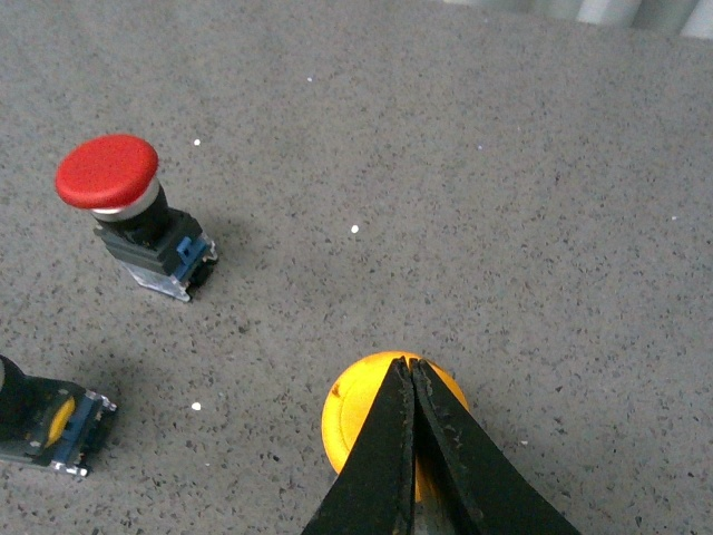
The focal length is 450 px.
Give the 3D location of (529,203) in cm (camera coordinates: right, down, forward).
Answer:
(10.0, -4.0, 25.5)

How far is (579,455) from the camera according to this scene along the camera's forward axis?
0.593 ft

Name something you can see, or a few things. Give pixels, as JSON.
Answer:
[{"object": "yellow cap", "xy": [357, 412]}]

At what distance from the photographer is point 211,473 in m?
0.181

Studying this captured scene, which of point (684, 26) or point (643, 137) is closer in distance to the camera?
point (643, 137)

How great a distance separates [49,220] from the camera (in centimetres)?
25.9

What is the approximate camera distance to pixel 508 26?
14.17 inches

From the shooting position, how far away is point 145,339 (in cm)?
21.4

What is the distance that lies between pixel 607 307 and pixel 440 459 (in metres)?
0.185

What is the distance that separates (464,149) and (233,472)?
22.2cm

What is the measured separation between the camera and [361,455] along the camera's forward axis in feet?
0.226

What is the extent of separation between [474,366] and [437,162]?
0.437 feet

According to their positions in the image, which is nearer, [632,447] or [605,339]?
[632,447]

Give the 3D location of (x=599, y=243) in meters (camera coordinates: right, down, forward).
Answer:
(0.131, -0.016, 0.238)

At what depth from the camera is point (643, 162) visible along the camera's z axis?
271mm

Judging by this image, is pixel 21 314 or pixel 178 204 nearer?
pixel 21 314

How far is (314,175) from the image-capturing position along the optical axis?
0.271m

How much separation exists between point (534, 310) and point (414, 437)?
0.157 meters
